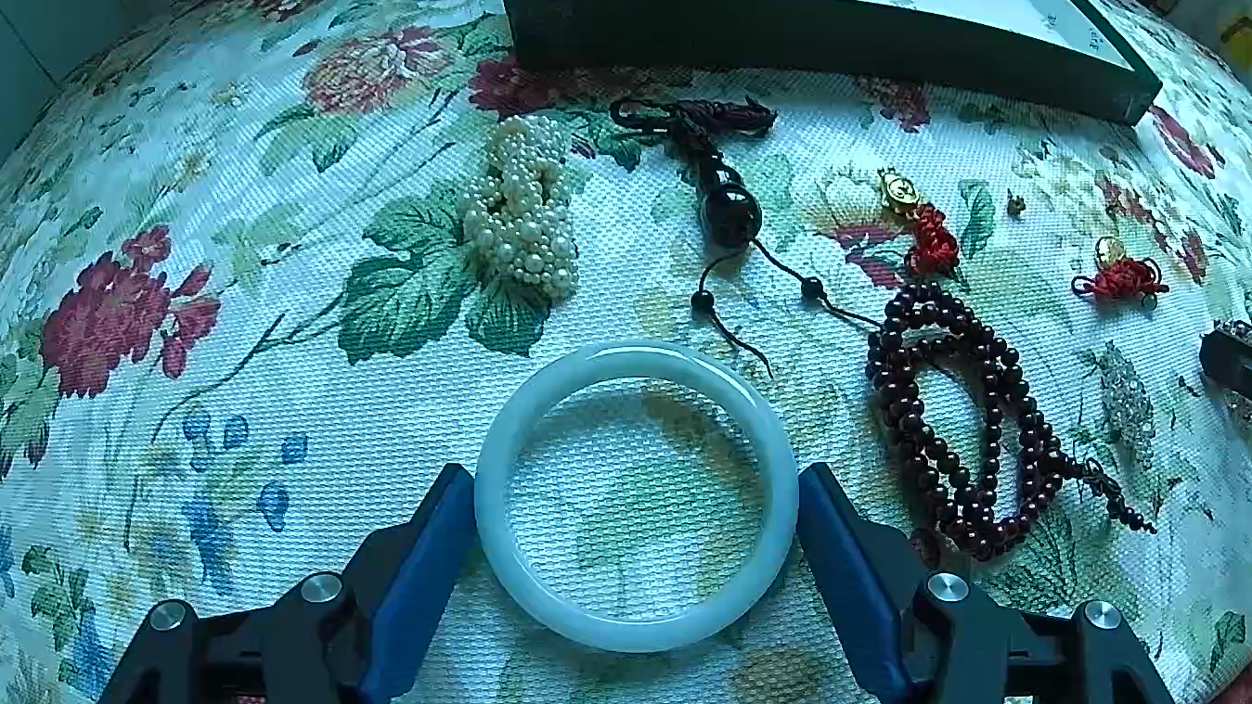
Question: Do you know how wide the pearl brooch at pixel (516, 211) is? Roughly is fine.
Answer: 31mm.

Question: what is distance of the pearl brooch at pixel (516, 211) to the camera
Roughly is fine.
Answer: 157mm.

